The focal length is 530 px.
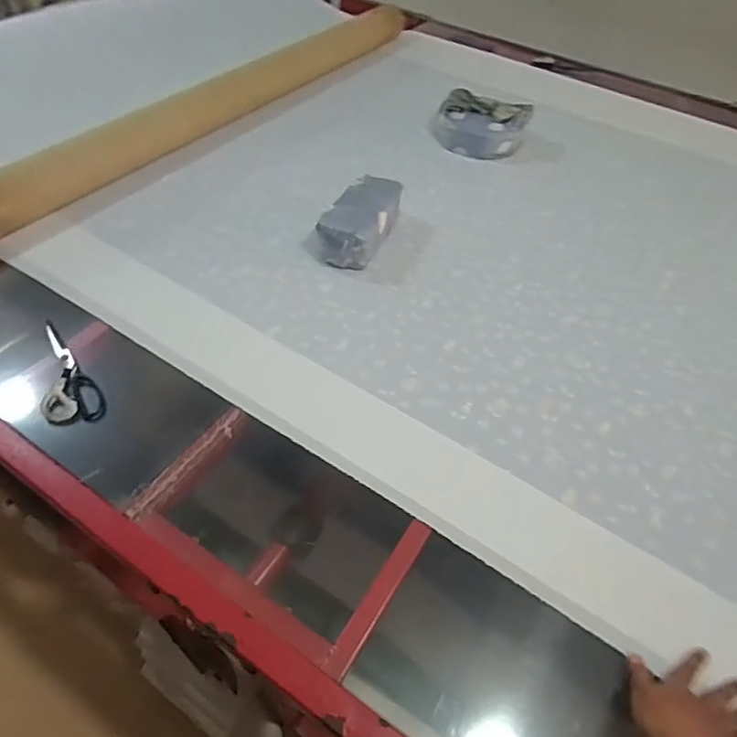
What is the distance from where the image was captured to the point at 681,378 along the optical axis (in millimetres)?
947

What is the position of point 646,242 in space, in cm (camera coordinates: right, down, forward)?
(65.7, -29.7, 125.2)

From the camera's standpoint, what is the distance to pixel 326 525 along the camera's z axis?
0.97 meters

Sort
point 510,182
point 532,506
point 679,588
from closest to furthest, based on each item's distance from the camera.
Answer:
point 679,588 → point 532,506 → point 510,182

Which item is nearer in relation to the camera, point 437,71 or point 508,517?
point 508,517

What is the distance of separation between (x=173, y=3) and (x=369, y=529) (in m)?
2.00

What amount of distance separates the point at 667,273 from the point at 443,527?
0.83m

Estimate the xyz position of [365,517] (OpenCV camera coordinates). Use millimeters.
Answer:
(-6, 274, 976)

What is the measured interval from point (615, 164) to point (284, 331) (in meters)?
1.11

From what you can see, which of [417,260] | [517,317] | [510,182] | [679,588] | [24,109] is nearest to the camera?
[679,588]

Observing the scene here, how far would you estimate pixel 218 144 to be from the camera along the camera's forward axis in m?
1.31

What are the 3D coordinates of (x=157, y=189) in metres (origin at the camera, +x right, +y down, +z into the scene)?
(-0.472, -0.400, 1.187)

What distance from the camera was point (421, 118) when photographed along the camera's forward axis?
60.29 inches

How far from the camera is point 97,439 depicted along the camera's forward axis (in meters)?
1.09

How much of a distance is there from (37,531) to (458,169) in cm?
140.3

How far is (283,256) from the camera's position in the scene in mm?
1082

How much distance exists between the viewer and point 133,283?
3.296 ft

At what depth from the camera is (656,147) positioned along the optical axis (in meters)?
1.59

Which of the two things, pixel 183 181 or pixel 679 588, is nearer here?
pixel 679 588

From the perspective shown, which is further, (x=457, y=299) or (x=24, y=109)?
(x=24, y=109)

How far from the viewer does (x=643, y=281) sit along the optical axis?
1.14 m

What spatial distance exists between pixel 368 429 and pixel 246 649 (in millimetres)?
361

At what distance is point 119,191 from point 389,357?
0.74m
